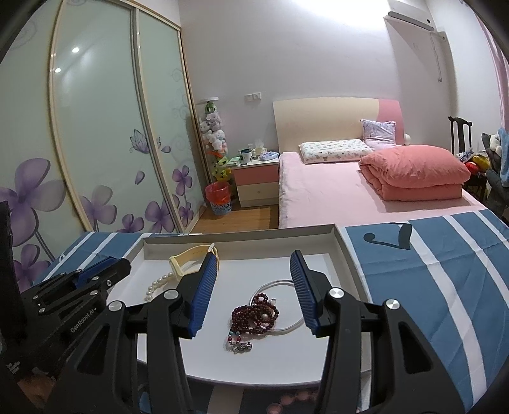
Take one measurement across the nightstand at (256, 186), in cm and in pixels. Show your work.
Physical size ≈ 46.6 cm
Edge pixels: (254, 160), (258, 205)
Size in pixels = √((258 − 254)² + (205 − 160)²) = 45 px
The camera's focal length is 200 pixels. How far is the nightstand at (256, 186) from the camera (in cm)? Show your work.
Depth = focal length × physical size / size in pixels = 200 × 46.6 / 45 = 207.1 cm
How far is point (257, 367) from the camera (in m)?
0.14
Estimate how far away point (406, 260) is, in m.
0.21
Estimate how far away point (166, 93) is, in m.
1.46
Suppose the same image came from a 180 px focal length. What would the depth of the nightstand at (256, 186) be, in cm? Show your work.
Depth = focal length × physical size / size in pixels = 180 × 46.6 / 45 = 186.4 cm
